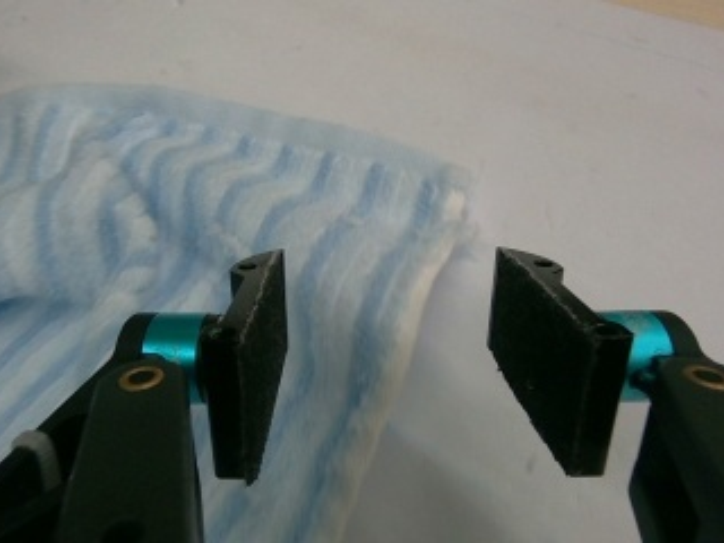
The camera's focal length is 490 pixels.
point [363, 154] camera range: 7.1 inches
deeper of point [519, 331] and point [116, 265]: point [116, 265]
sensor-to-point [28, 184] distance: 7.2 inches
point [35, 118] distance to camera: 7.9 inches
